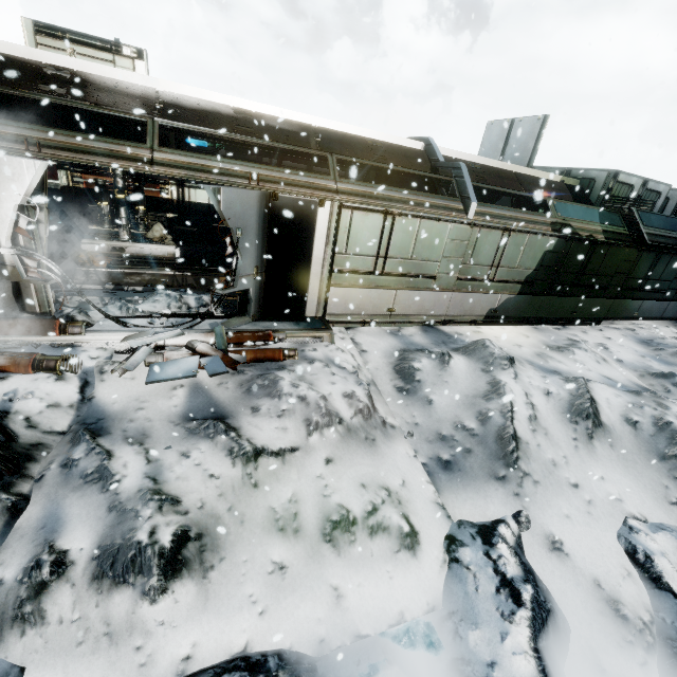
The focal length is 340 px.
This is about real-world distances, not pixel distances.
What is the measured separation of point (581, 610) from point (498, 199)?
655 inches

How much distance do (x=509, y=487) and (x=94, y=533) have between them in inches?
220

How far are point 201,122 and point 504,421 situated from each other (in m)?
8.83

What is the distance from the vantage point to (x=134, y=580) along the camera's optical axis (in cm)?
327

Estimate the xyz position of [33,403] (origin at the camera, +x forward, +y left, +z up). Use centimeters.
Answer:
(457, 412, -88)

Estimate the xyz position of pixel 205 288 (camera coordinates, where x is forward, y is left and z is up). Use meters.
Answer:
(10.23, 4.01, 1.52)

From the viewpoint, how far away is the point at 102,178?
12250 mm

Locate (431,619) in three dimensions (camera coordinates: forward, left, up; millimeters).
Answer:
(3990, -1091, -3311)

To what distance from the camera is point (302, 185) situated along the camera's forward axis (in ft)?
23.5

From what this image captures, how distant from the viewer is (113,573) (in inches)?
128

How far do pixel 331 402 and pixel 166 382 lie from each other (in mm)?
2823

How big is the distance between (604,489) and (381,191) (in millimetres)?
7293

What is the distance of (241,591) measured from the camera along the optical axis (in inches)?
143

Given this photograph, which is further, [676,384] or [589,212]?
[589,212]

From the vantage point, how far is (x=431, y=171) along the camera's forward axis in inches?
386

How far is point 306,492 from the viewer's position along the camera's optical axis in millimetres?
4457

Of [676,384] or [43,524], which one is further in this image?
[676,384]

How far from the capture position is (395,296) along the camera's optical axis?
873 centimetres

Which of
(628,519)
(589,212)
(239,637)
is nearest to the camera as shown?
(239,637)

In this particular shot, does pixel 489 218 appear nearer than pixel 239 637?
No

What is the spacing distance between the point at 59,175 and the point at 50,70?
21.2 feet

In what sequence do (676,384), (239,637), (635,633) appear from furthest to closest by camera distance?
1. (676,384)
2. (635,633)
3. (239,637)

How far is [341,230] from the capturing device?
744cm
